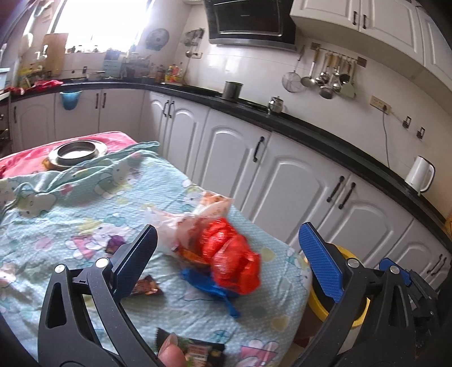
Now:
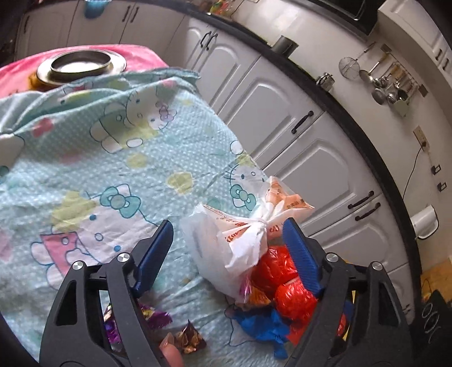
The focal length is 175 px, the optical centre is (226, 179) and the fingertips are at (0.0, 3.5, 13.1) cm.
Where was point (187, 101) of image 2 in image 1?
[150, 164]
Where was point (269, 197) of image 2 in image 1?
[201, 202]
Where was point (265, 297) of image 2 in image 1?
[201, 259]
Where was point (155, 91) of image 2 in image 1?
[127, 162]
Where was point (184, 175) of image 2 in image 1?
[150, 204]
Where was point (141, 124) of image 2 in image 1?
[122, 182]
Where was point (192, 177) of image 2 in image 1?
[155, 205]
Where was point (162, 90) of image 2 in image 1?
[131, 160]
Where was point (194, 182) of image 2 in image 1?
[156, 206]
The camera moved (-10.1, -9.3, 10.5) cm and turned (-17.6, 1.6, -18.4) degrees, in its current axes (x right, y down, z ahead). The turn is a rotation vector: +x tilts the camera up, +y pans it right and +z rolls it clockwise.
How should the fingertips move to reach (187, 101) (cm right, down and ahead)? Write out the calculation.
In image 1: (150, 164)
Lens distortion: too large to triangulate
Estimated depth ≈ 28.3 cm
Right of the camera ≈ -6.9 cm
Down from the camera ≈ -13.9 cm
Offset = (right, down, depth) − fingertips = (-6.9, -13.9, 28.3) − (0.0, 3.5, 13.1) = (-6.9, -17.4, 15.2) cm
Between the fingers? no
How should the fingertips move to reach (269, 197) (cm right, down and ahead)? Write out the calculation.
In image 1: (201, 202)
Lens distortion: small
Corrected for the turn = (201, 202) rotated by (17.6, -1.6, 18.4) degrees = (198, 139)
Parallax in x = 198 − 269 = -71 px
Pixels from centre = 198 − 226 = -28 px
Depth = (focal length × move right − pixels from centre × move ahead) ÷ parallax = (175 × (-10.1) − (-28) × 10.5) ÷ (-71) = (-1767.5 − (-294)) ÷ (-71) = -1473.5 ÷ (-71) = 20.8 cm
Right of the camera ≈ 5.3 cm
Down from the camera ≈ 2.2 cm
Offset = (right, down, depth) − fingertips = (5.3, 2.2, 20.8) − (0.0, 3.5, 13.1) = (5.3, -1.3, 7.7) cm
Between the fingers? no
